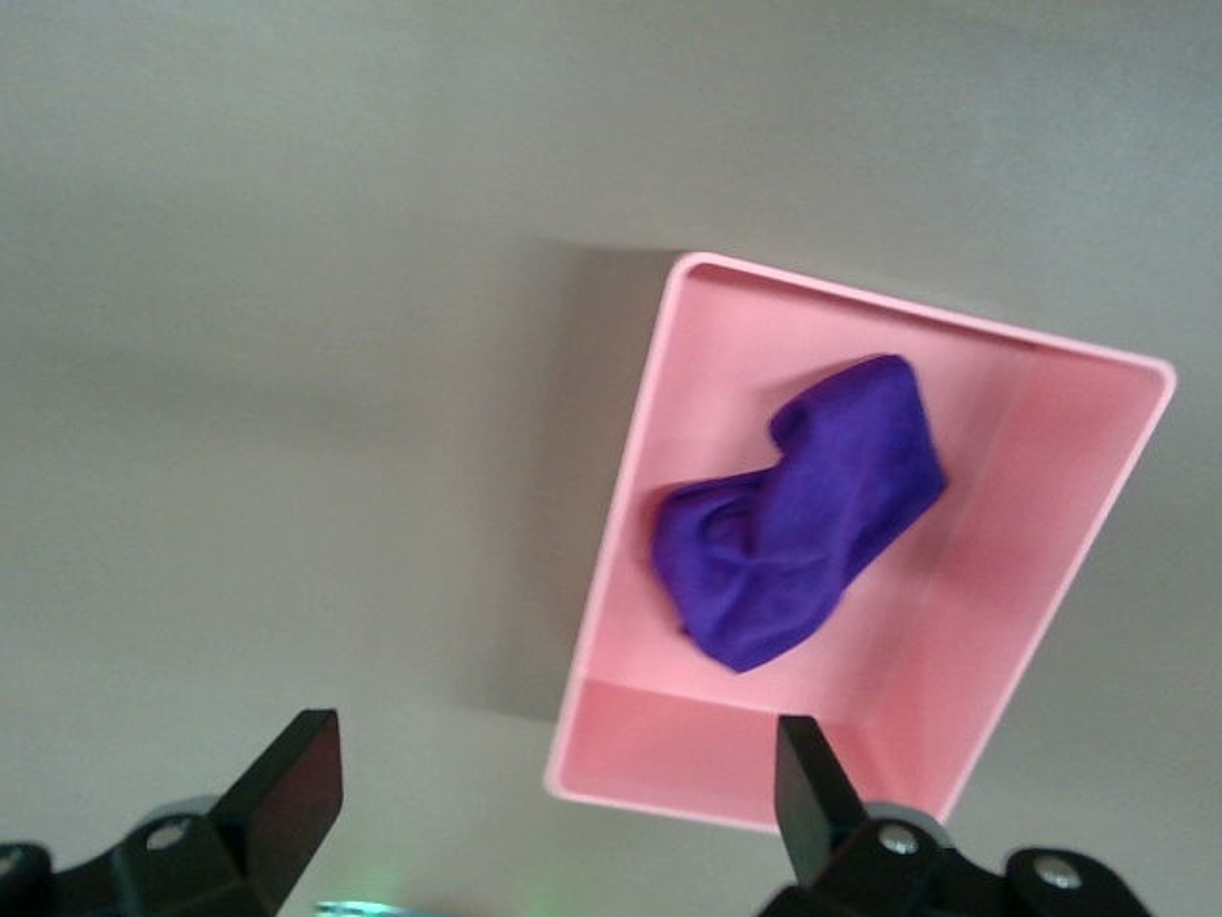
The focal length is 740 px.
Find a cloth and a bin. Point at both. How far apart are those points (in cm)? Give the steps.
Cloth: at (802, 518), depth ≈ 42.8 cm
Bin: at (650, 726), depth ≈ 50.0 cm
Offset across the image ≈ 17.0 cm
Depth offset = 50.0 − 42.8 = 7.2 cm
Straight-line distance = √(offset across the image² + depth offset²) = √(17.0² + 7.2²) = 18.5 cm
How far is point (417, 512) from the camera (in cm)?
47.6
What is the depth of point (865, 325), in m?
0.430
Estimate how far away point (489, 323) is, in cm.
42.9
